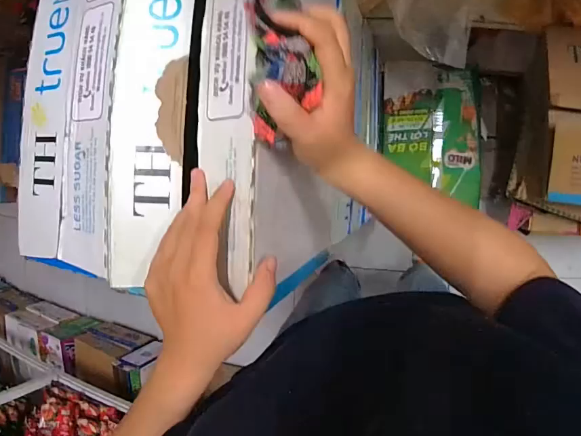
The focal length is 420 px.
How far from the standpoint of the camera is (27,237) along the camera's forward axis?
1.159 feet

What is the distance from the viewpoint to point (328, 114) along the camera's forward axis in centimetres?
26.3

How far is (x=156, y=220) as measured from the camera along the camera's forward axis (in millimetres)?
324

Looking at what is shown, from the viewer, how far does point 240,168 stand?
0.28m

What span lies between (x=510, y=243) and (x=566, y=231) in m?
0.69

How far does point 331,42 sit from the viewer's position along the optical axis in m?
0.25

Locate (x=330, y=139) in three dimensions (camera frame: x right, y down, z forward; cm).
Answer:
(2.6, -5.1, 26.8)

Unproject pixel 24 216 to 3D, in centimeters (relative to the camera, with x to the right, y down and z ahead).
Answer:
(-26.3, 0.4, 35.4)

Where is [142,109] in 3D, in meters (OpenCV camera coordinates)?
(-0.120, -0.085, 0.312)

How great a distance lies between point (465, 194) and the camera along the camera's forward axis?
970mm

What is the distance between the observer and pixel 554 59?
1.899 ft

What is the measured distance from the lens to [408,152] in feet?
3.30

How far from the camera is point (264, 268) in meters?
0.28
